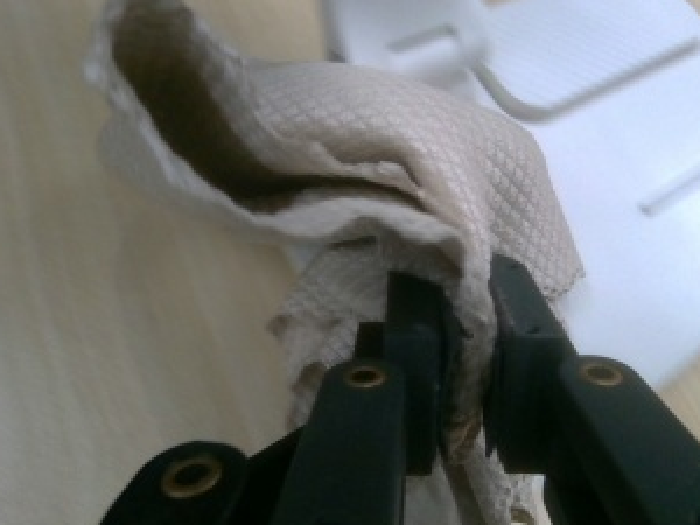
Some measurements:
1. If I'm looking through this camera, how far away is the table @ column 40, row 306?
1) 23.4 cm
2) 7.7 cm
3) 13.4 cm
3
2. How far away does the paper towel @ column 369, row 192 sit from the point where this was shot?
1) 5.6 cm
2) 8.4 cm
2
3. Give me the depth of pixel column 75, row 500.
1) 11.7 cm
2) 6.1 cm
1
4. From where the camera sits, does pixel column 388, row 15 lie nearer than pixel column 52, row 376?
1) Yes
2) No
1
5. depth check: pixel column 304, row 376 vs pixel column 159, row 432, which is farther
1) pixel column 304, row 376
2) pixel column 159, row 432
2
